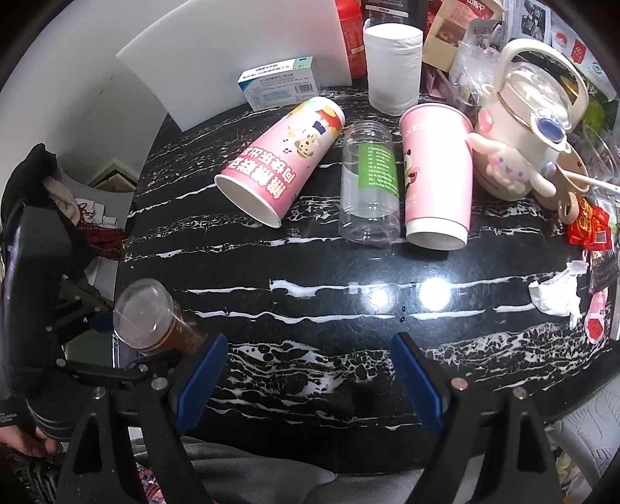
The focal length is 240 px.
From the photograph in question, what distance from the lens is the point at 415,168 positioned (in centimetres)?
19.2

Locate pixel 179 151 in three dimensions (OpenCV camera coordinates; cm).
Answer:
(-25.3, -22.9, 37.8)

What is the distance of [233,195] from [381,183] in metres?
0.167

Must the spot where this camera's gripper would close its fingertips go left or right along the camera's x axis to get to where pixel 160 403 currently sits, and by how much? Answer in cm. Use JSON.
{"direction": "left", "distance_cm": 5.2}

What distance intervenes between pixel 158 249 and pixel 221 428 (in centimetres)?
28.0

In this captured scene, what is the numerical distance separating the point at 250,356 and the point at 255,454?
0.130m

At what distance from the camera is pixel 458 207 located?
0.172 metres

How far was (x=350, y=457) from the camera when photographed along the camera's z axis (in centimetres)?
19.4

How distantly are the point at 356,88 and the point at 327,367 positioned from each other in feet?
1.363

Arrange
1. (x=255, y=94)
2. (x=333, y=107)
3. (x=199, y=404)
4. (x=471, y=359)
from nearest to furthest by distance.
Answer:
1. (x=199, y=404)
2. (x=471, y=359)
3. (x=333, y=107)
4. (x=255, y=94)

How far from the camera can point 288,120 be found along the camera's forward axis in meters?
0.230

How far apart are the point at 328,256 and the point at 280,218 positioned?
0.065 m

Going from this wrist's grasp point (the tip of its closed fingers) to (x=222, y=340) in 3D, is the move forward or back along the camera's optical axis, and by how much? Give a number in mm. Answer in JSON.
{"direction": "back", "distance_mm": 21}

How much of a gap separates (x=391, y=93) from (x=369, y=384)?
0.359 metres

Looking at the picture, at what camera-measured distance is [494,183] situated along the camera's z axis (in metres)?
0.188

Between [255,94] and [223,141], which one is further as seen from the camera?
[223,141]

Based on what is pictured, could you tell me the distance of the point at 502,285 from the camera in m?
0.198

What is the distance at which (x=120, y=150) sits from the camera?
2.072 ft

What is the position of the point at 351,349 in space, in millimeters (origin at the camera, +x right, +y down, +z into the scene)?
(43, 82, 226)

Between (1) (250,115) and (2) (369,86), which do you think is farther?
(1) (250,115)

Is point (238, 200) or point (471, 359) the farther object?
point (238, 200)

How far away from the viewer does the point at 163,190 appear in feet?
1.178

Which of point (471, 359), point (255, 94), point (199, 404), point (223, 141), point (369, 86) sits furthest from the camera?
point (223, 141)

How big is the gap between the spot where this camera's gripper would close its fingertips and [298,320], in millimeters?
119

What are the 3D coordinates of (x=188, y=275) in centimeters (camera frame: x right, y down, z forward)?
(-16.4, 1.0, 29.6)

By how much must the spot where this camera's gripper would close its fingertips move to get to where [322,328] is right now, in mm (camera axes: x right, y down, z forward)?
(13, 26, 109)

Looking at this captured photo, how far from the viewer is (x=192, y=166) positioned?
353 millimetres
